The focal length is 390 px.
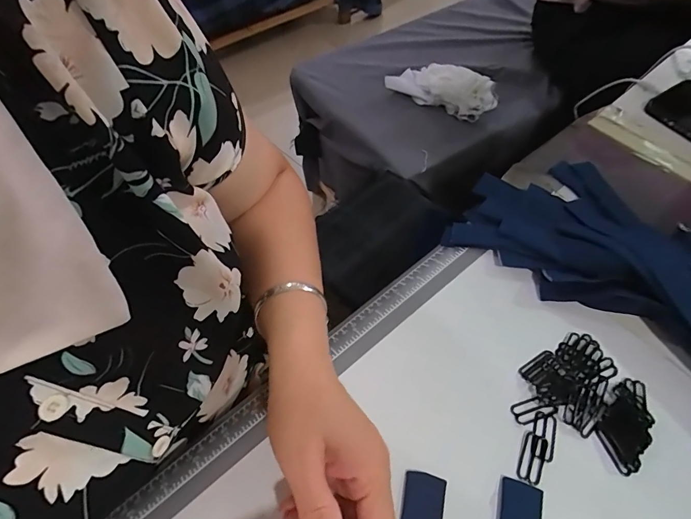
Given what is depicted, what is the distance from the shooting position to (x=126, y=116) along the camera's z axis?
7.31 inches

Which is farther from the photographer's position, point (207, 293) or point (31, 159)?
point (207, 293)

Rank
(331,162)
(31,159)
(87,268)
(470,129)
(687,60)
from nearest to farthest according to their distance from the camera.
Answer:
(31,159) < (87,268) < (687,60) < (470,129) < (331,162)

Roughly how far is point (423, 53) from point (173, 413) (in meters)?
1.041

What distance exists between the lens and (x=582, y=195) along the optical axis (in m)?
0.382

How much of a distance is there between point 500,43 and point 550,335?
1021 millimetres

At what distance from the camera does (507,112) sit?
2.940 ft

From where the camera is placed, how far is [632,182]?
0.415m

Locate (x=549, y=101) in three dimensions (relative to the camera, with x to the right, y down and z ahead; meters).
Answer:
(0.485, -0.375, 0.922)

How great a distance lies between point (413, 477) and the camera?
10.44 inches

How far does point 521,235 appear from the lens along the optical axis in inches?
13.80

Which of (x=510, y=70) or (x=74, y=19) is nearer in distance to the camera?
(x=74, y=19)

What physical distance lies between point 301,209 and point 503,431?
9.49 inches

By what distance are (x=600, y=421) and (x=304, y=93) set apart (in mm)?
898

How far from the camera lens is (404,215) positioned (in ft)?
2.277

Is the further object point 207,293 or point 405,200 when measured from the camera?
point 405,200

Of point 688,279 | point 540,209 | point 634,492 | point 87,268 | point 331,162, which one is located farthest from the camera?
point 331,162

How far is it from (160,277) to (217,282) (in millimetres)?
31

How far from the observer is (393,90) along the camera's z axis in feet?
3.024

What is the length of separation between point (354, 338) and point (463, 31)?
107.9 cm

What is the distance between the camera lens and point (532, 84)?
3.006 feet

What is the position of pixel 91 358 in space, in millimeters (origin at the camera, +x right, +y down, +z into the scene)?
(-133, 52, 202)

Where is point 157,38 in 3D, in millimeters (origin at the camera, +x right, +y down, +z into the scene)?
(-91, -107, 188)
